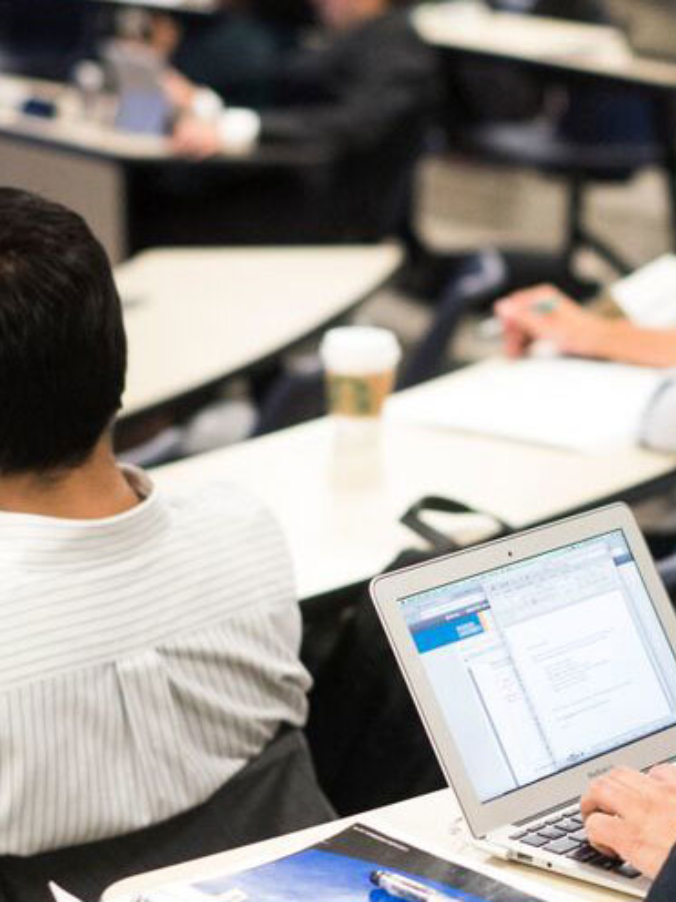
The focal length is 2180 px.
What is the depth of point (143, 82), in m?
5.609
